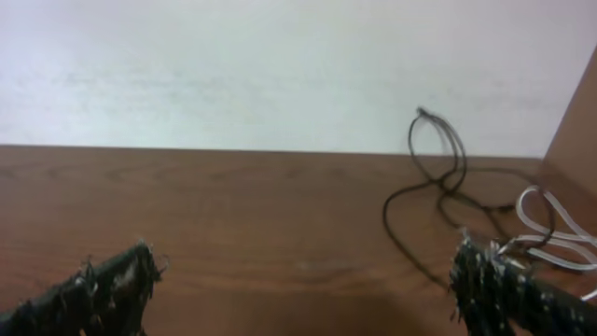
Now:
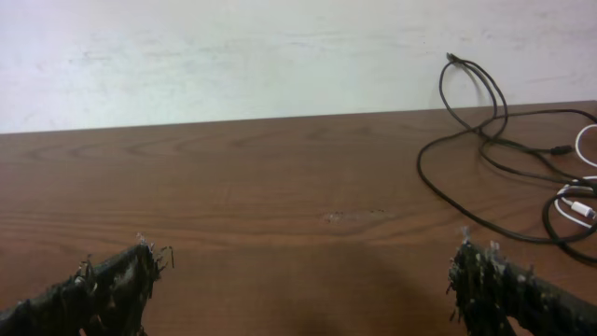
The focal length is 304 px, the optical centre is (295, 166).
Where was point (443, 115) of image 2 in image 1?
[409, 162]
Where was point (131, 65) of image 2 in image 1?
[117, 90]
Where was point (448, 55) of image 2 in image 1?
[418, 109]
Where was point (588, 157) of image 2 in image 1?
[526, 216]
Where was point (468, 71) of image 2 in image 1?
[435, 125]
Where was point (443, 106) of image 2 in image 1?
[409, 155]
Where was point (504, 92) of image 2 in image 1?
[464, 147]
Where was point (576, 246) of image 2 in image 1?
hidden
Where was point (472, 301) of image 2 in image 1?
on the gripper
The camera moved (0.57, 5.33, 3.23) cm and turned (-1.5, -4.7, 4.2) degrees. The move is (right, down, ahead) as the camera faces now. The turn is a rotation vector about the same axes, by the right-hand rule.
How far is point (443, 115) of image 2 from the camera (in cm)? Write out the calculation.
Match in image 1: (409, 162)
Lens distortion: small
Corrected for the turn = (409, 162) rotated by (1.5, 4.7, -4.2) degrees = (438, 144)
Shift in y = 144 − 115 = 29 px
Pixels from centre = 144 − 166 = -22 px
Depth = (focal length × move down − pixels from centre × move ahead) ÷ shift = (304 × 5.33 − (-22) × 3.23) ÷ 29 = (1620.32 − (-71.06)) ÷ 29 = 1691.38 ÷ 29 = 58.3 cm
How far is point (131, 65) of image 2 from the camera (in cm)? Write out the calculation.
Match in image 1: (117, 90)
Lens distortion: small
Corrected for the turn = (117, 90) rotated by (1.5, 4.7, -4.2) degrees = (143, 97)
Shift in y = 97 − 65 = 32 px
Pixels from centre = 97 − 166 = -69 px
Depth = (focal length × move down − pixels from centre × move ahead) ÷ shift = (304 × 5.33 − (-69) × 3.23) ÷ 32 = (1620.32 − (-222.87)) ÷ 32 = 1843.19 ÷ 32 = 57.6 cm
